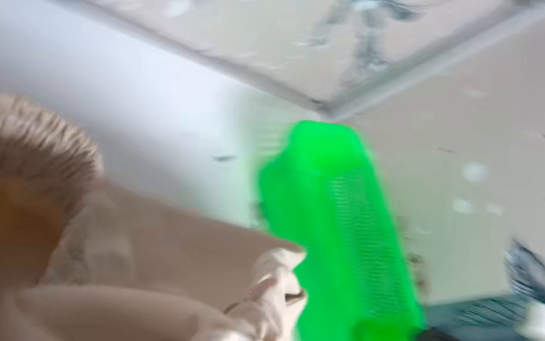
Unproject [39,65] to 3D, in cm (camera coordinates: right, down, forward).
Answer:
(-22.7, -9.4, 39.4)

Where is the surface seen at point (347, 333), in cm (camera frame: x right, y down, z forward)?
(9.0, 18.7, 49.5)

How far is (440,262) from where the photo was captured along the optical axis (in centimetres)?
77.6

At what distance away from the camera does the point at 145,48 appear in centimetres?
51.9

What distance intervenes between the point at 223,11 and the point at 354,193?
1.194ft

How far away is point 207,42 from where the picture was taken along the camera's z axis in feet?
2.152

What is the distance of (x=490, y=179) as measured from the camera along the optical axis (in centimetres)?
74.1

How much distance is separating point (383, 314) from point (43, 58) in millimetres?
623

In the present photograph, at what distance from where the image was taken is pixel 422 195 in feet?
2.664

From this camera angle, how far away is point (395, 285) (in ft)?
2.318

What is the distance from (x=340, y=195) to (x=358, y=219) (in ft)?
0.171

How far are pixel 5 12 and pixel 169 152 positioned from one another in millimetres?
205

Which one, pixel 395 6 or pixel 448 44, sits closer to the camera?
pixel 395 6

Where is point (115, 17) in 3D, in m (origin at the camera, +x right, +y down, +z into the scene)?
(-0.190, -0.170, 0.494)

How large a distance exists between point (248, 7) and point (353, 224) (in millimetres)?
386

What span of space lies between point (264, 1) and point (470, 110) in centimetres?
42.8

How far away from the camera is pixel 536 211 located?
0.692m

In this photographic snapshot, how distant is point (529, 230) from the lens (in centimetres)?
69.4

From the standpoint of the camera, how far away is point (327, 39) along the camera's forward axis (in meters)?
0.733
